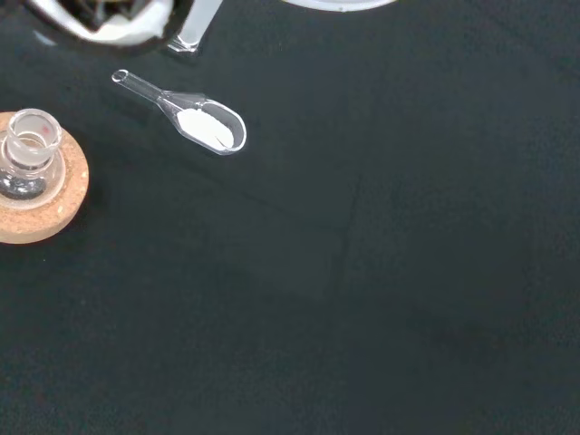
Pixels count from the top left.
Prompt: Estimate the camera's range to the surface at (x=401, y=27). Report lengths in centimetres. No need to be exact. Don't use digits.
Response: Fifty-eight centimetres

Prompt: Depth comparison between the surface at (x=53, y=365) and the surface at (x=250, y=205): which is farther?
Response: The surface at (x=250, y=205)

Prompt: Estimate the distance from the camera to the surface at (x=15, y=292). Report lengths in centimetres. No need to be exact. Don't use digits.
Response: Thirty-five centimetres

